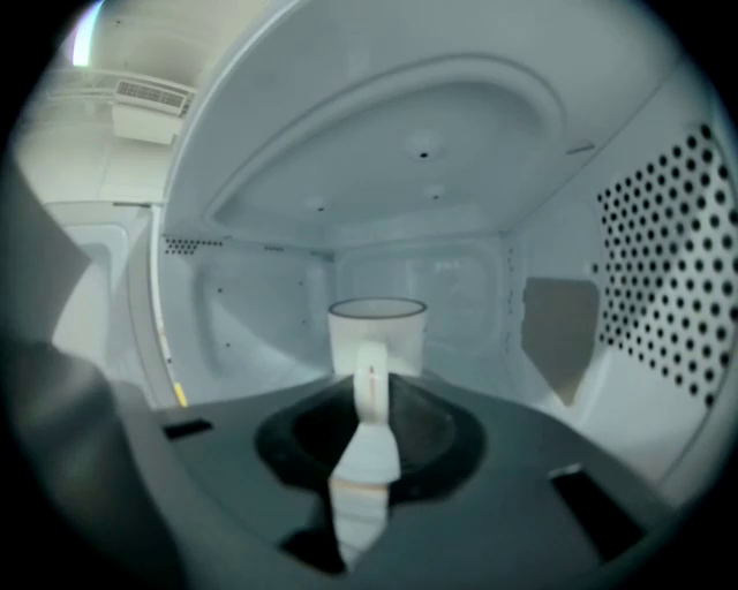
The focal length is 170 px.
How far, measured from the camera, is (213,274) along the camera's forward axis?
0.480 ft

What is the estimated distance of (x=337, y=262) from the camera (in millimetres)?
334

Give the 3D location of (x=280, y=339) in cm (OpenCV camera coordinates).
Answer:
(-12.7, 6.9, 22.2)

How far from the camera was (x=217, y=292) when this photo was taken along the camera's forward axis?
150 mm

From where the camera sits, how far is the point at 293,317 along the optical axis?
24.6 centimetres

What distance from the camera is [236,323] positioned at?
17.0 cm

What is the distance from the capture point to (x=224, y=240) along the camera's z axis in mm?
155

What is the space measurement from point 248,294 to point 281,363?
104 mm

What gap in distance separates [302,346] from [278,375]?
6.1 centimetres

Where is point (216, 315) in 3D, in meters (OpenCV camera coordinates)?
(-0.166, 0.027, 0.148)

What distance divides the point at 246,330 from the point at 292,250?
0.131 meters

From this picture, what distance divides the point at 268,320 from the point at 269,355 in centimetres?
4.6

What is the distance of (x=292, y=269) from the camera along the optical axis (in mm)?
250

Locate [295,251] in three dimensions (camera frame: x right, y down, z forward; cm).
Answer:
(-11.7, -6.0, 25.3)

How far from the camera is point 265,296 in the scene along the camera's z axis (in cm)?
20.7

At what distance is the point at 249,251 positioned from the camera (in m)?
0.185
